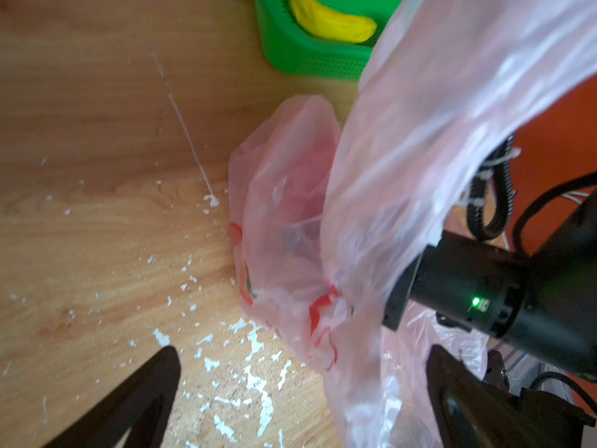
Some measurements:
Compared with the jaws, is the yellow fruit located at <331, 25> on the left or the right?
right

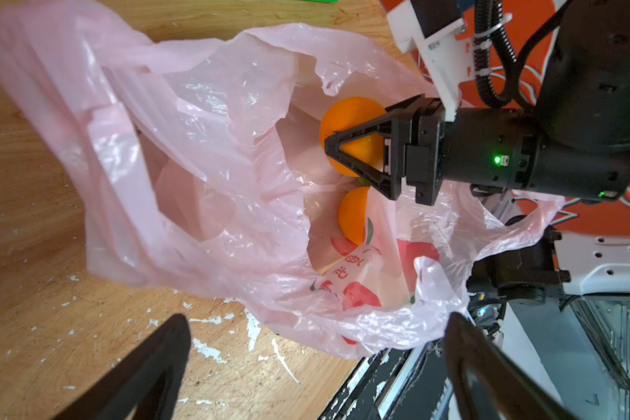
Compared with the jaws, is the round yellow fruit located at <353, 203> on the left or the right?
right

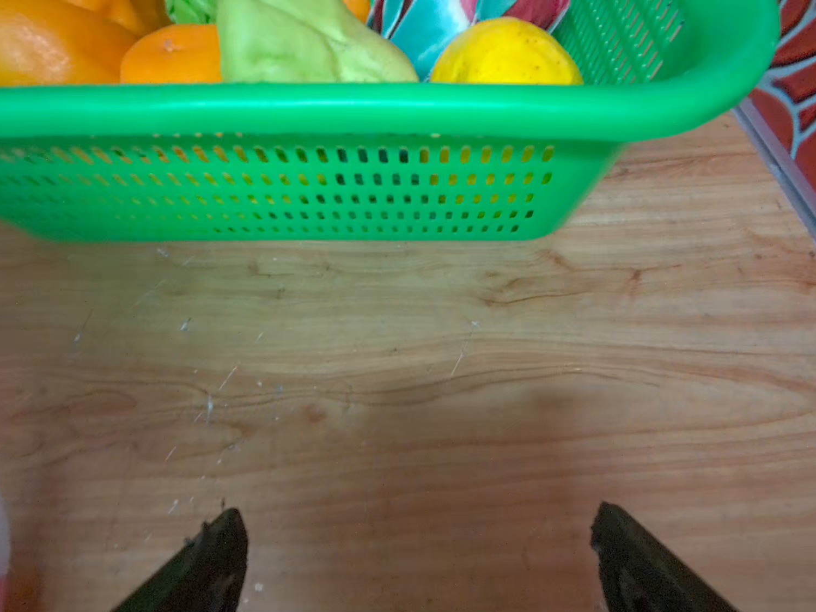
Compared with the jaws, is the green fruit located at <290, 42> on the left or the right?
left

